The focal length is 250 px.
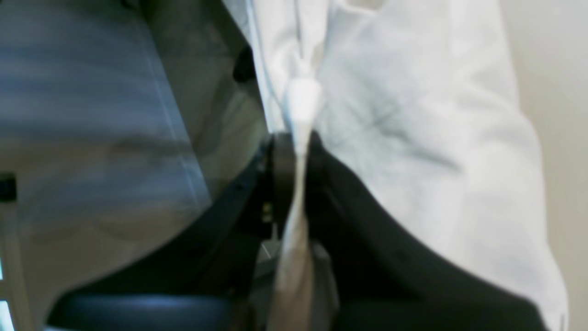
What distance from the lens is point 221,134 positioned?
1.39 meters

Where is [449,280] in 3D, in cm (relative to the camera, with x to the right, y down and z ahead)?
(3.1, 2.3, 5.1)

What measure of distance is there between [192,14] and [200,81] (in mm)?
440

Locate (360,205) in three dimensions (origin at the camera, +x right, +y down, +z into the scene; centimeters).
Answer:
(1.9, 1.2, 7.3)

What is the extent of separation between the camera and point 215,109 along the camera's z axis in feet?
4.67

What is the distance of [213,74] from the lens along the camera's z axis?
143.8 centimetres

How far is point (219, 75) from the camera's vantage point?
1403mm

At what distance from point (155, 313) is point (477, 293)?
0.06 m

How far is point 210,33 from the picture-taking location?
1.45 metres

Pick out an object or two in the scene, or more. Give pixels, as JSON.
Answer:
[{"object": "t-shirt", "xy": [413, 115]}]

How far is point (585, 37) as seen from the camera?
0.12 metres

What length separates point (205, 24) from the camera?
4.887 feet

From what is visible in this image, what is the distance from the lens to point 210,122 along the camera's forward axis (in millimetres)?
1448

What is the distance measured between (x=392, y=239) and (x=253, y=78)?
1.28m
